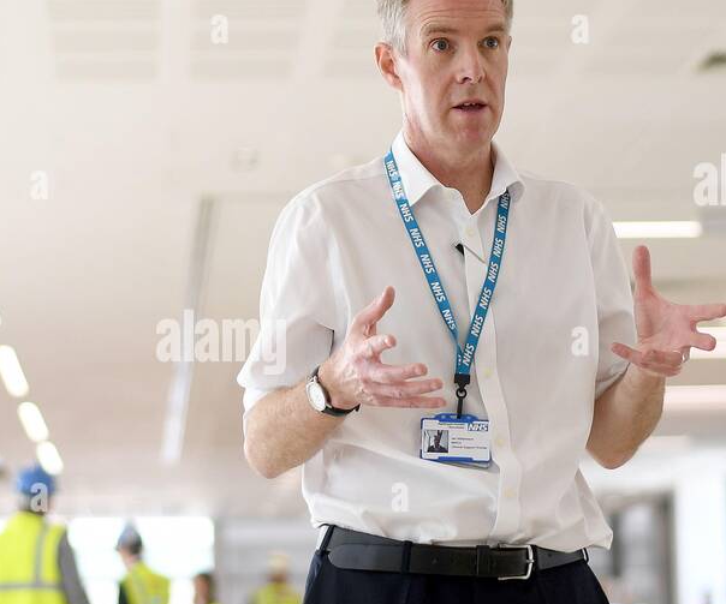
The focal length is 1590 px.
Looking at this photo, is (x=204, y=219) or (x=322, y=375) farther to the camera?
(x=204, y=219)

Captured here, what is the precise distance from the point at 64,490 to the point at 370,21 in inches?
904

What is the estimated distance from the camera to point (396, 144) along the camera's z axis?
218cm

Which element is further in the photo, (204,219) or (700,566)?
(700,566)

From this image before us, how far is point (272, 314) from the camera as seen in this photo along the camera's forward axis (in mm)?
2038

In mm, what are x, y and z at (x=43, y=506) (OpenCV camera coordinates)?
(-1647, 1054, 8079)

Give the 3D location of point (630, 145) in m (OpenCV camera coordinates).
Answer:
(1.70, -0.99, 10.43)

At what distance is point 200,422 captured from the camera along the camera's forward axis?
70.1 feet

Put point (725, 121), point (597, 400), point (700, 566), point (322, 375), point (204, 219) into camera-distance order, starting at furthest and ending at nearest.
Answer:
point (700, 566)
point (204, 219)
point (725, 121)
point (597, 400)
point (322, 375)

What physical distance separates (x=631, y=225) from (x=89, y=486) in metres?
18.7

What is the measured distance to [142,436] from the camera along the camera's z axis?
22732 mm

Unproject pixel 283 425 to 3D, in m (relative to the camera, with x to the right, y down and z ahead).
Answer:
(-0.10, 0.15, 1.93)

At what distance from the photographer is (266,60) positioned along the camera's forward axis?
8.70 meters

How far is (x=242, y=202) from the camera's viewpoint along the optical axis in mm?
11423

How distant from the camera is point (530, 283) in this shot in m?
2.07

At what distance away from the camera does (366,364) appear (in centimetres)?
174

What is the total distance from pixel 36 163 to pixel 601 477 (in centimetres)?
2205

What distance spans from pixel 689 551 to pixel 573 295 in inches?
1230

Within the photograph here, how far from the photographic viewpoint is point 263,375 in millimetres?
1982

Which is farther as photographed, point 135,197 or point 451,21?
point 135,197

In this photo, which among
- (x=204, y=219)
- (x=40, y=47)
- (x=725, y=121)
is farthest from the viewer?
(x=204, y=219)

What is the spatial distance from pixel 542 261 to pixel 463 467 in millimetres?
308

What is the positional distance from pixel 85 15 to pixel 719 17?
3.23 metres
